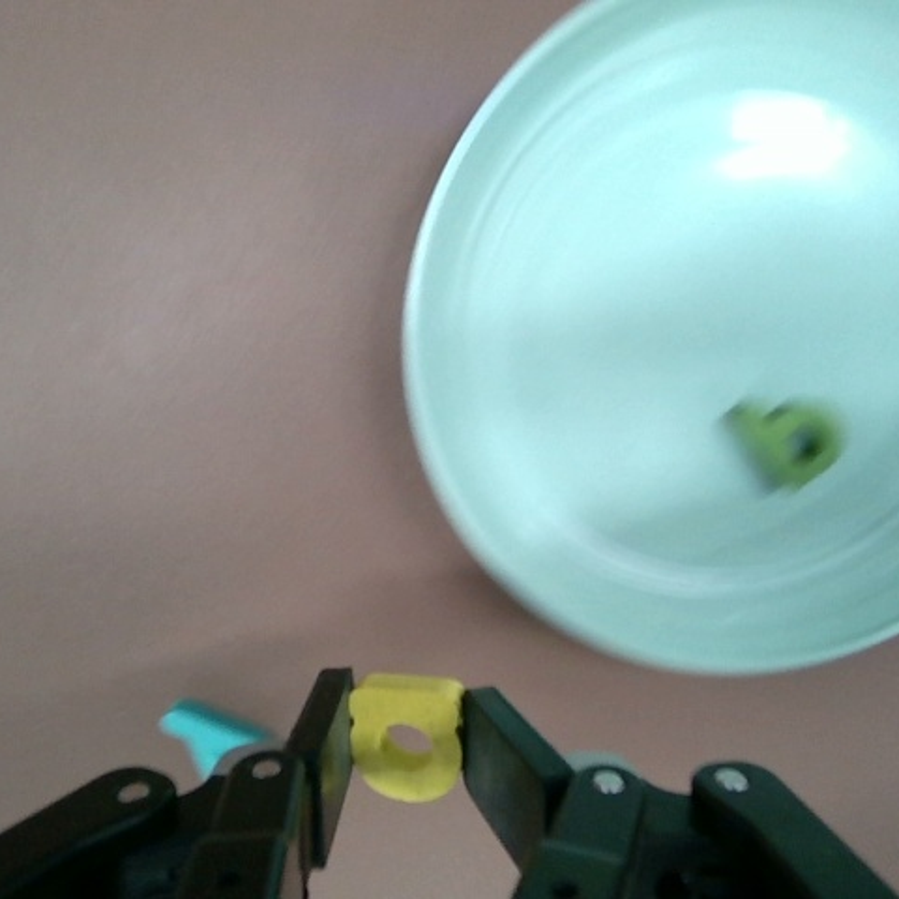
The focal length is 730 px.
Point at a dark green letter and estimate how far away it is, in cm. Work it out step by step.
Location: (785, 444)
Edges: (748, 459), (824, 408)
Size in the image = sqrt((824 - 748)^2 + (459 - 408)^2) = 92 px
Physical size: about 2.7 cm
Depth = focal length * physical size / size in the image = 730 * 2.7 / 92 = 21.4 cm
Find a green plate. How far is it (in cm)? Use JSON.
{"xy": [613, 281], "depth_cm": 21.6}
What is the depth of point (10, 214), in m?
0.217
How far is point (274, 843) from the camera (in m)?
0.093
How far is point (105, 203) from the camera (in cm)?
21.6
